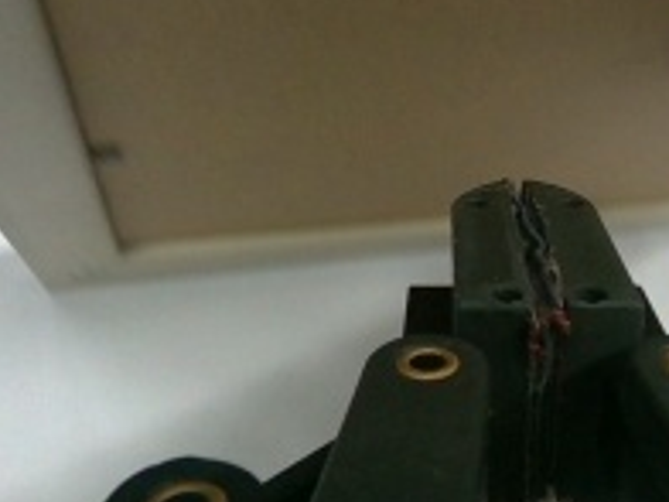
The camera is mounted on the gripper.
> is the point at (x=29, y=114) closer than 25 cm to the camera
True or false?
true
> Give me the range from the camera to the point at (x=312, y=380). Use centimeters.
approximately 22.8 cm
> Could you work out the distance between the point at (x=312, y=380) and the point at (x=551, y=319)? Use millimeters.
approximately 155 mm
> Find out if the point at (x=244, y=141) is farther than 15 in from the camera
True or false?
false
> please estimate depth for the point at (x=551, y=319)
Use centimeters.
approximately 8.0 cm
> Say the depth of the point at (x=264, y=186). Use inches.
approximately 7.7 in
